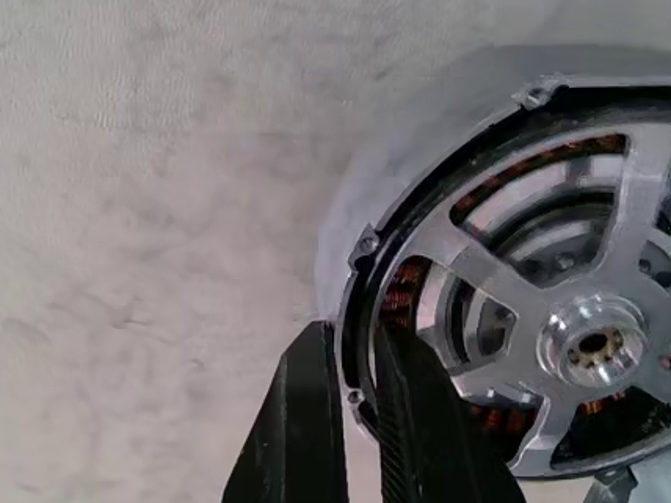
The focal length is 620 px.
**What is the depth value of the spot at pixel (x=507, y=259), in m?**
Approximately 0.097 meters.

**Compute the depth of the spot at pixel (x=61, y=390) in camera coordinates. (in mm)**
151 millimeters from the camera.

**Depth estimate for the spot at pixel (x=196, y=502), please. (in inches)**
6.7 inches from the camera.

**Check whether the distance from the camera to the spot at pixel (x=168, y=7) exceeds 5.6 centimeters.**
yes

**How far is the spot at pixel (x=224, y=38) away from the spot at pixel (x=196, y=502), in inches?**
Roughly 4.9 inches in a straight line.

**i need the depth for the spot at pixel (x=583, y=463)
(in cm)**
Somewhere near 11.6 centimeters.

